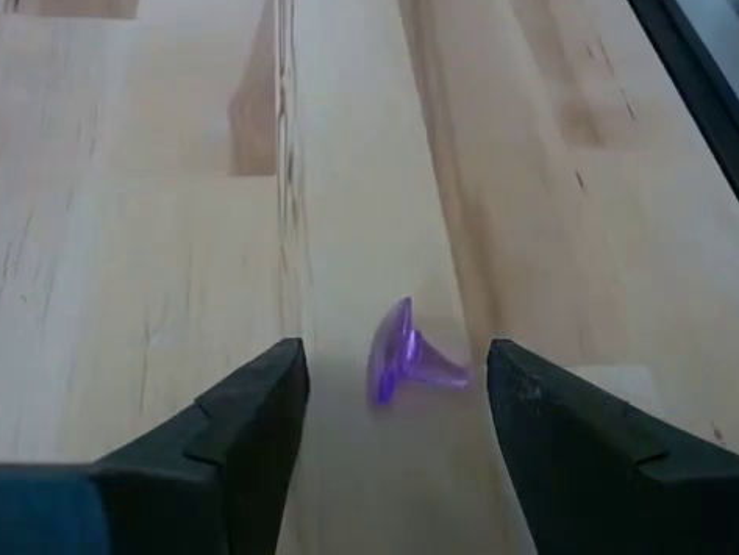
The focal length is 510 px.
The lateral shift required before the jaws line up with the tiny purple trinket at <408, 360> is 0.2cm right.
